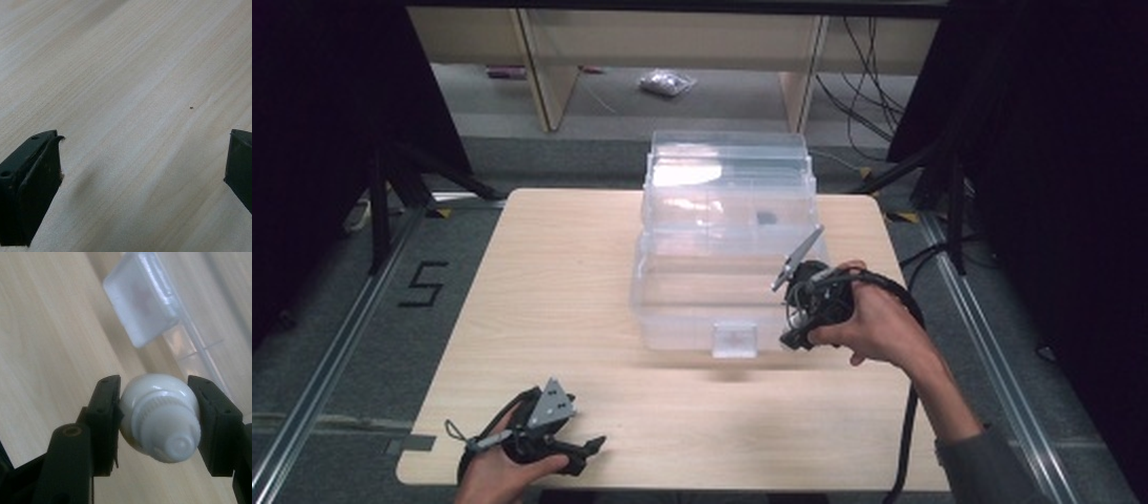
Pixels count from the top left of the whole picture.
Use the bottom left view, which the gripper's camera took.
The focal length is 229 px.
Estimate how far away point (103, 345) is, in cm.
25.4
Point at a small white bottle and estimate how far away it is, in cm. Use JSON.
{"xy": [161, 415], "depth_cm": 7.2}
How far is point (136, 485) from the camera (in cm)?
25.5
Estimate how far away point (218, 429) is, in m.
0.07
